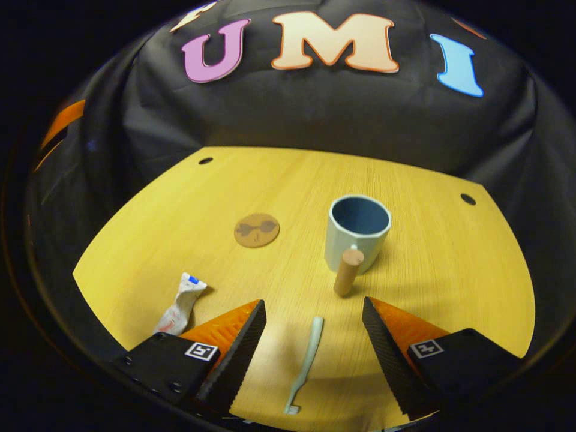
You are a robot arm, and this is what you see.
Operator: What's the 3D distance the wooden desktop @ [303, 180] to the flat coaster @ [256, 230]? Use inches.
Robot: 8.5 in.
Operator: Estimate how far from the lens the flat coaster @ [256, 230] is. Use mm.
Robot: 370 mm.
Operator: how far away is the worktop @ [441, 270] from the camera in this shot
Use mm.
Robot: 254 mm.
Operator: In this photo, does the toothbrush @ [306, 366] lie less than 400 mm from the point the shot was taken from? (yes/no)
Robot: Yes.
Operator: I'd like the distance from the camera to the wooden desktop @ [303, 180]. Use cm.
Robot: 50.1 cm.
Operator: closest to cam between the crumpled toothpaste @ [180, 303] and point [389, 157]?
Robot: The crumpled toothpaste @ [180, 303].
